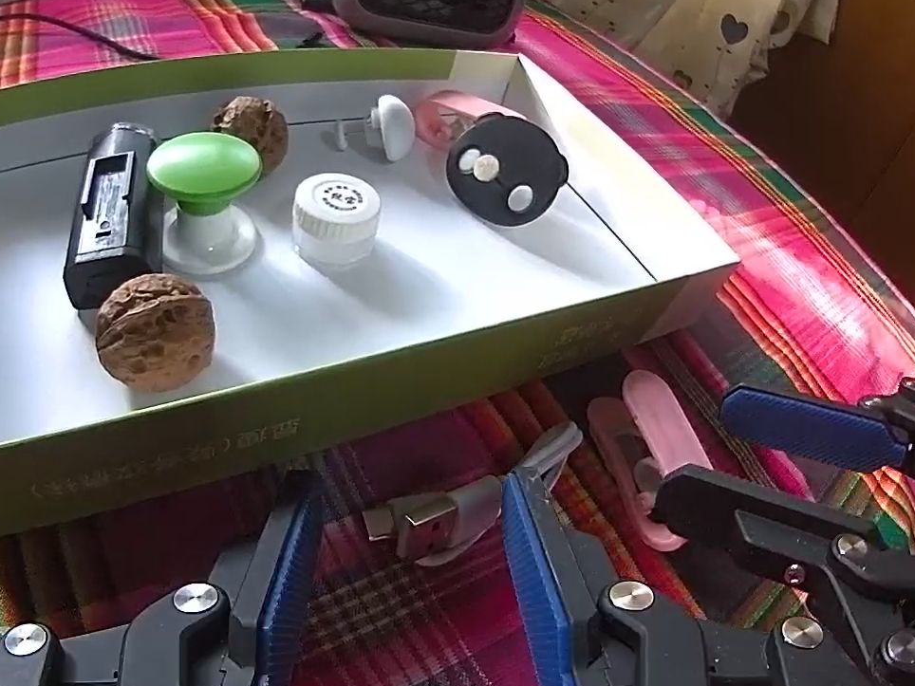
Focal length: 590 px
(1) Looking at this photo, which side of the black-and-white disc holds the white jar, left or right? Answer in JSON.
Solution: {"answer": "left"}
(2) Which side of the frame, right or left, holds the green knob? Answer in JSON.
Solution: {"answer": "left"}
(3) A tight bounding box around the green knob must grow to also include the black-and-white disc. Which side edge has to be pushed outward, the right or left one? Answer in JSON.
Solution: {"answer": "right"}
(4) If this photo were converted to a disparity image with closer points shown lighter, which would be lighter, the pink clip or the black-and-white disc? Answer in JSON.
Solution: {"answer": "the pink clip"}
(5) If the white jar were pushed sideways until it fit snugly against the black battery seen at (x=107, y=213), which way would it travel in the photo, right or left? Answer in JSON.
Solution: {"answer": "left"}
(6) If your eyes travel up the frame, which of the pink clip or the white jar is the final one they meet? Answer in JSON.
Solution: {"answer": "the white jar"}
